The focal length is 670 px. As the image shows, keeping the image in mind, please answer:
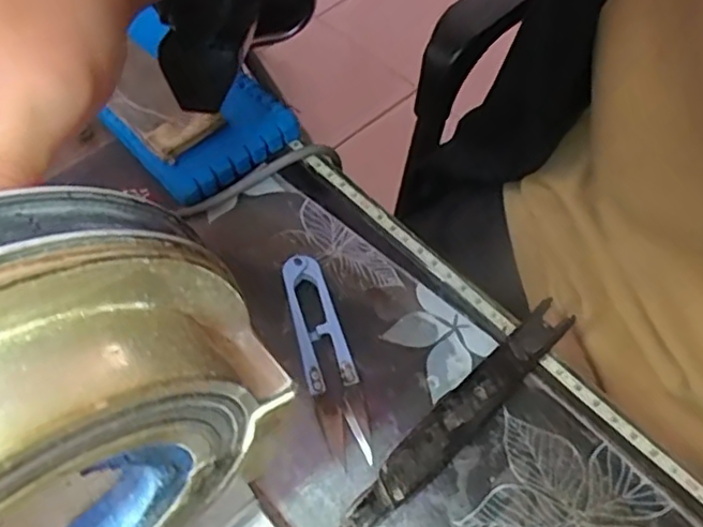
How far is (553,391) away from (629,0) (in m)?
0.191

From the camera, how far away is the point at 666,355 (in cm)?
40.7

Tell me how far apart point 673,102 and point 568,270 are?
0.140 meters

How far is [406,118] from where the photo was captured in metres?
1.274

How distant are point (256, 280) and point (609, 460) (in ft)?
0.594

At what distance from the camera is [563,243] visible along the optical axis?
458 mm

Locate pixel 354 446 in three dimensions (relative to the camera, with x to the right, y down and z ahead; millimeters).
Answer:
(1, 80, 293)

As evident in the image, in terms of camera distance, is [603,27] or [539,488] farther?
[603,27]

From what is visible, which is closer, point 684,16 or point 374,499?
point 374,499

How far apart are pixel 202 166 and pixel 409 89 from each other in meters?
1.027

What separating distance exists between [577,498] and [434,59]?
1.096ft

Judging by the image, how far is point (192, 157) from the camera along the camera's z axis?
36.4 centimetres

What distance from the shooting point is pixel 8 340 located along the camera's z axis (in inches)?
4.26

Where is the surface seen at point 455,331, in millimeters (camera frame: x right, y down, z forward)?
(50, 33, 323)

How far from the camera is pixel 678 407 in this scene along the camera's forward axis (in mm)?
399

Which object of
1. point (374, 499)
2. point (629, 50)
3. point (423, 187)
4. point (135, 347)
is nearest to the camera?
point (135, 347)

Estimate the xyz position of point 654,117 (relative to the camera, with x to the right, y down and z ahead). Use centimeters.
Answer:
(15.7, -7.6, 35.4)

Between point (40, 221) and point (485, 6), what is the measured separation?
44.6 cm

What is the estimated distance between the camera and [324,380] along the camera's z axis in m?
0.304

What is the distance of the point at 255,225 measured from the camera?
35.7 cm

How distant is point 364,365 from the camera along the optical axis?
314mm

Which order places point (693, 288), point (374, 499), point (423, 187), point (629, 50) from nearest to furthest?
point (374, 499) < point (629, 50) < point (693, 288) < point (423, 187)

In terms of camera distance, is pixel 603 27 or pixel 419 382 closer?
pixel 419 382
